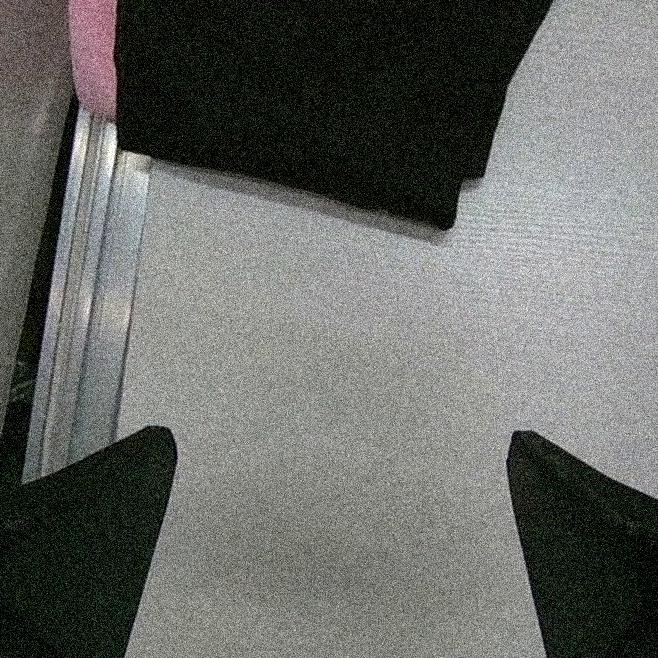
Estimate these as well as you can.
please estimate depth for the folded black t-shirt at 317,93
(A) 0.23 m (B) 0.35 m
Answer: (B)
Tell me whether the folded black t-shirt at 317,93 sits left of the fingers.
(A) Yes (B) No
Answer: (A)
